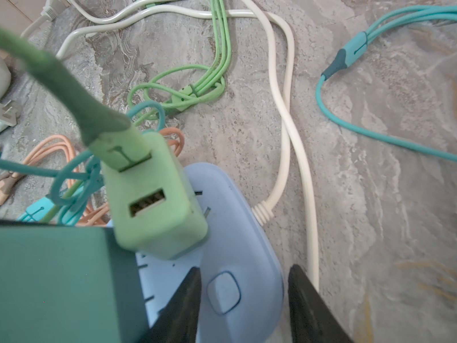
If the pale green USB plug located at 118,146 and the light blue socket strip located at 246,231 were towed in a line straight toward the camera, would the light blue socket strip located at 246,231 be in front?
a. yes
b. no
=> b. no
Measuring how far the pale green USB plug located at 118,146 is from the light blue socket strip located at 246,231, with the tape's end hooked on the light blue socket strip located at 246,231, which way does the tape run across the photo: left or right?
a. right
b. left
=> b. left
Moving the center of a region of interest from the pale green USB plug located at 118,146 over to the light blue socket strip located at 246,231, is the horizontal move to the left or right?
a. right
b. left
=> a. right
With focus locked on the light blue socket strip located at 246,231, does the pale green USB plug located at 118,146 sit in front of the focus or behind the focus?
a. in front of the focus
b. behind the focus
=> a. in front of the focus
